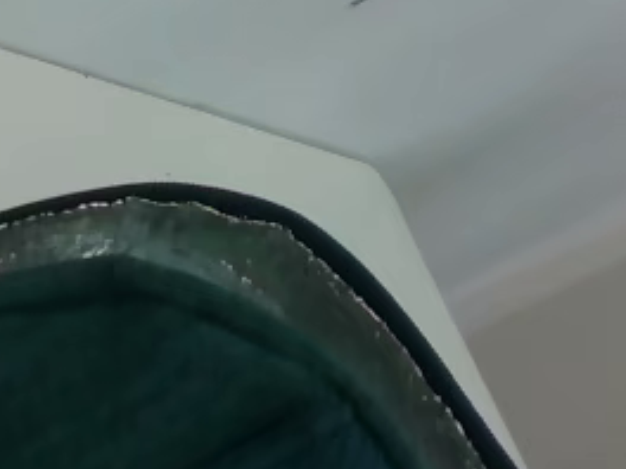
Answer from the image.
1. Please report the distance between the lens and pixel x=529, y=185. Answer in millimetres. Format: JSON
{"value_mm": 1166}
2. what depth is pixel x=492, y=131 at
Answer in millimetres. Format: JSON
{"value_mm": 1001}
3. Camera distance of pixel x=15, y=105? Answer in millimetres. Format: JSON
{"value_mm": 601}
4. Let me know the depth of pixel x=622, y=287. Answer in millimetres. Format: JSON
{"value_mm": 1518}
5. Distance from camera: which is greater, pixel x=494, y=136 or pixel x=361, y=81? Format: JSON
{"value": "pixel x=494, y=136"}
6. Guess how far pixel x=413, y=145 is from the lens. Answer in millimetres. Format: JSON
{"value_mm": 968}
